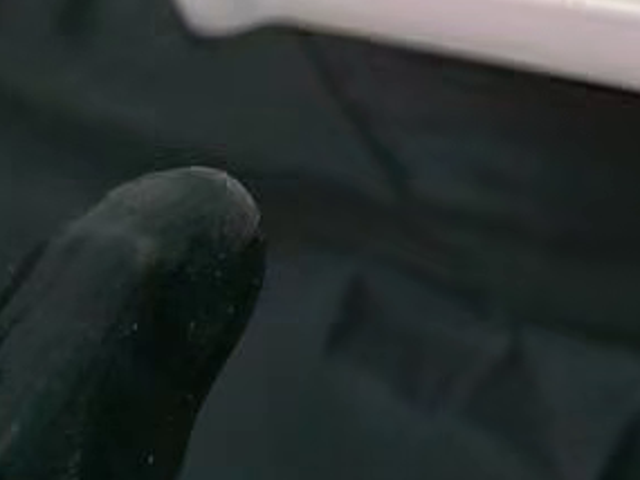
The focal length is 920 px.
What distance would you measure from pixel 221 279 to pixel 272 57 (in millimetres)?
251

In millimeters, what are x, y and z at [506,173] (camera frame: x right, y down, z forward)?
(53, -19, 258)

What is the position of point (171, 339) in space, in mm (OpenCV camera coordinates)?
(-12, 8, 80)

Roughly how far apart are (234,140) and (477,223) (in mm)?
92

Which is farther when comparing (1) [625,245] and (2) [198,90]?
(2) [198,90]

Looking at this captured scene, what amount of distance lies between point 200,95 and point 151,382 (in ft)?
0.84

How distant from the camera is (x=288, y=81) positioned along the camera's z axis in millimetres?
320

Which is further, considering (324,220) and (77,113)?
(77,113)

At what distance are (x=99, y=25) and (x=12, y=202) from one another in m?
0.10

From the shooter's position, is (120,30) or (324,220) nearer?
(324,220)

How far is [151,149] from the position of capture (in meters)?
0.31

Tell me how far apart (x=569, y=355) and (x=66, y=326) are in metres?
0.16

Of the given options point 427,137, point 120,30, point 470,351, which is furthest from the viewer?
point 120,30

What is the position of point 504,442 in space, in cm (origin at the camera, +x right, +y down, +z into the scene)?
(4.0, 4.3, 19.7)

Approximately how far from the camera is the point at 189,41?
13.89 inches

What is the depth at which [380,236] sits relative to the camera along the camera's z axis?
0.25 m

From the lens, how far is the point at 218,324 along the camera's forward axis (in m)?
0.09

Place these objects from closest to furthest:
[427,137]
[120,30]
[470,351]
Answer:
[470,351]
[427,137]
[120,30]

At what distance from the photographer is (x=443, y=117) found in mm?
284

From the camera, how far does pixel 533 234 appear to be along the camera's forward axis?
0.24 m

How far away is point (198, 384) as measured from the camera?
9.0cm

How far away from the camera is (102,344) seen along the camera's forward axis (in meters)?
0.07
